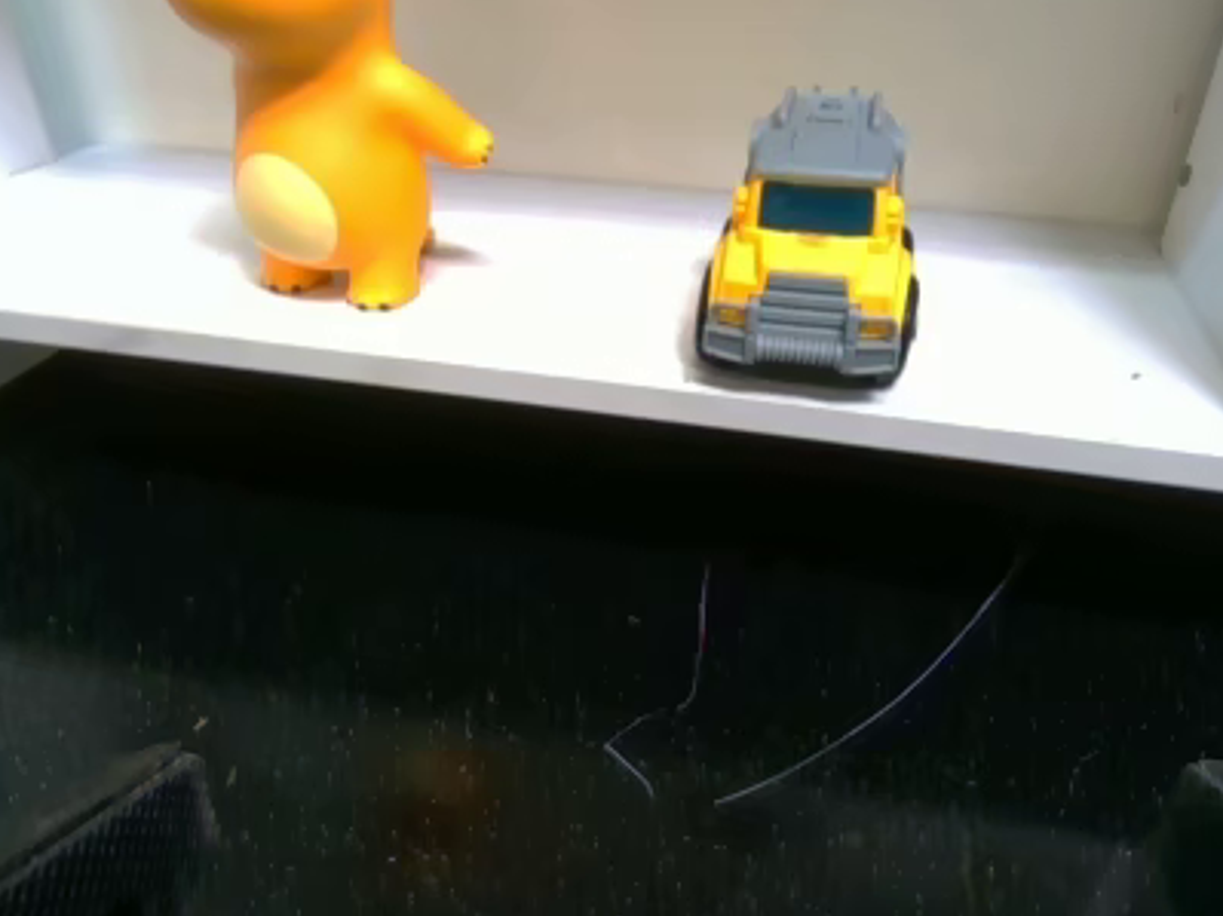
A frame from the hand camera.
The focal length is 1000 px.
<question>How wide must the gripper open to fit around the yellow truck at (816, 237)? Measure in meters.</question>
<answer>0.051 meters.</answer>
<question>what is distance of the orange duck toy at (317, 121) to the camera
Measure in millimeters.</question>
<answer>306 millimeters.</answer>
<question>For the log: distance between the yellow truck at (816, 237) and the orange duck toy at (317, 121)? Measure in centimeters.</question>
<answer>15.9 centimeters.</answer>
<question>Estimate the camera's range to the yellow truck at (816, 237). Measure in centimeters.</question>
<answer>26.8 centimeters.</answer>
